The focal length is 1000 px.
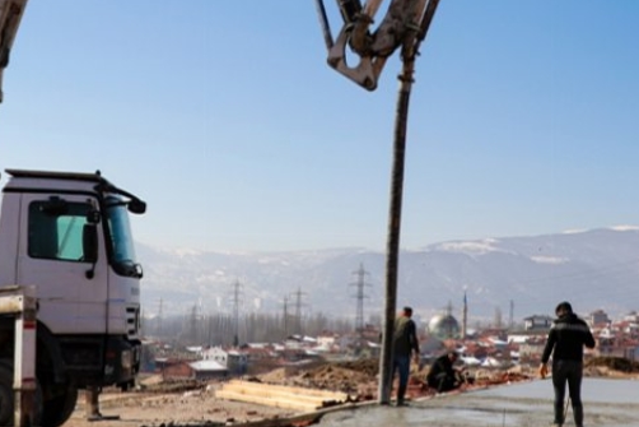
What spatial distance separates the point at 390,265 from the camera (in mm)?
16034

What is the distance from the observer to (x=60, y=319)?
1237 cm

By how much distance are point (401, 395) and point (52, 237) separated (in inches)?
258

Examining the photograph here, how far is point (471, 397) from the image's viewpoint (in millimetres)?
18213

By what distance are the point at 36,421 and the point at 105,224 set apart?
2.50 metres

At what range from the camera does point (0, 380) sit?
12087mm

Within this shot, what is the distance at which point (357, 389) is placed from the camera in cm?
2227

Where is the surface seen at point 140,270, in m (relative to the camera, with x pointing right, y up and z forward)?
(-2.33, -0.75, 13.17)

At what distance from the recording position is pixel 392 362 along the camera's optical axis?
53.2 ft

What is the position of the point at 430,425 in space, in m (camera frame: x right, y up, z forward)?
(1.50, -2.85, 13.40)

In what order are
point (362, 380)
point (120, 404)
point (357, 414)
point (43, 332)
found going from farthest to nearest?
point (362, 380), point (120, 404), point (357, 414), point (43, 332)

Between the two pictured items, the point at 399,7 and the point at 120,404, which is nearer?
the point at 399,7

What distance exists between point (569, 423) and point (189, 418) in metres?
5.80

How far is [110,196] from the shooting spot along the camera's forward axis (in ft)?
42.3

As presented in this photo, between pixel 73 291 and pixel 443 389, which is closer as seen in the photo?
pixel 73 291

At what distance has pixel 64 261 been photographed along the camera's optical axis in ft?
41.0

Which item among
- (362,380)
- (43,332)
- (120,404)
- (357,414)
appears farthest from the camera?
(362,380)

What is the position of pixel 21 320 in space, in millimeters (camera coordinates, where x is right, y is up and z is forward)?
(-3348, -1203, 11403)

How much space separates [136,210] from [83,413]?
4780 millimetres

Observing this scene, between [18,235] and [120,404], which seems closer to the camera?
[18,235]

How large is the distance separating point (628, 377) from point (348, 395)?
43.7 feet

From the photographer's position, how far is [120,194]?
13.2 metres

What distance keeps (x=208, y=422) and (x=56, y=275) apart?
3469 mm
